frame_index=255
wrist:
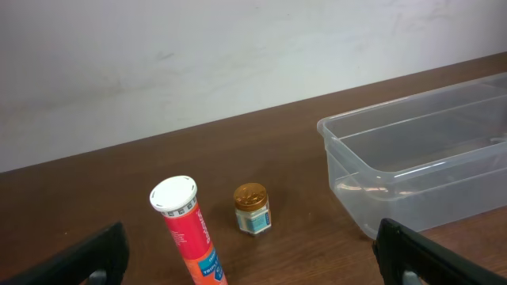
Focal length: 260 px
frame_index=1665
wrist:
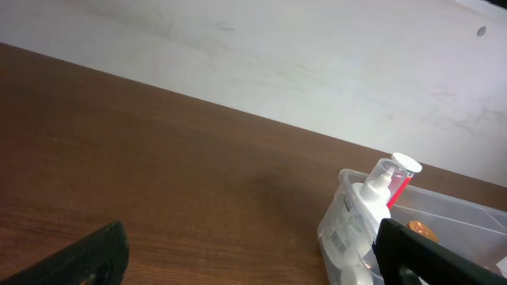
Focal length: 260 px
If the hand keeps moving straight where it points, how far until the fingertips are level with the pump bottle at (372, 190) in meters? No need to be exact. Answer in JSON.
{"result_m": 0.15}
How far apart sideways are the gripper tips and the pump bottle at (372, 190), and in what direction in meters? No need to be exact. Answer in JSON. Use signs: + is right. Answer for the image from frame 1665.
{"right_m": 0.13}
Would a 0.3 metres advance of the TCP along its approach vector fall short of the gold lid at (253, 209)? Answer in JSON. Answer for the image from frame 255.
{"result": false}
